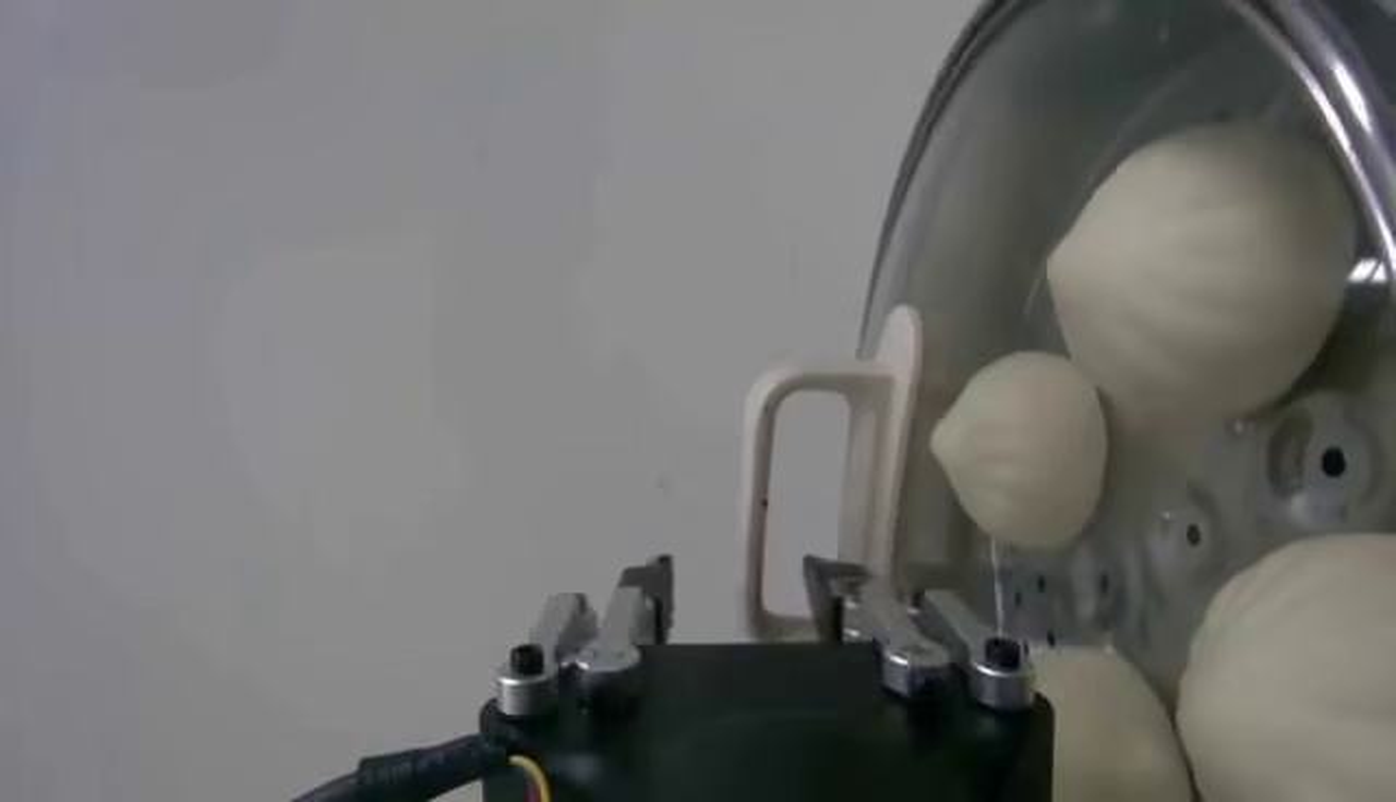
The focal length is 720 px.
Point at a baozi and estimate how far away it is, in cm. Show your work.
Position in the image: (1019, 430)
Opposite edges: (957, 396), (1097, 497)
Apparent size = sqrt((1097 - 957)^2 + (497 - 396)^2) = 173 px
Real size: about 6.3 cm
Distance = focal length * real size / apparent size = 720 * 6.3 / 173 = 26.2 cm
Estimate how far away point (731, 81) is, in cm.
47.5
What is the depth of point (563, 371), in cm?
51.4
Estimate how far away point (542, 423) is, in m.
0.522
